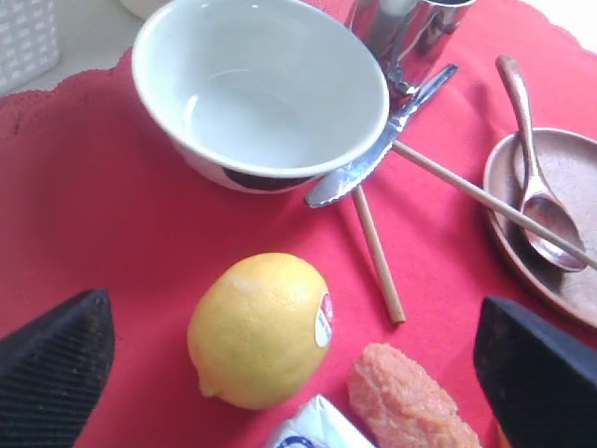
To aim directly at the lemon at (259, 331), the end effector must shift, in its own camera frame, down.
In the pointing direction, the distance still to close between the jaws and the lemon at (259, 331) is 33 millimeters.
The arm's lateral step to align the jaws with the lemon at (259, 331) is 15 millimeters left.
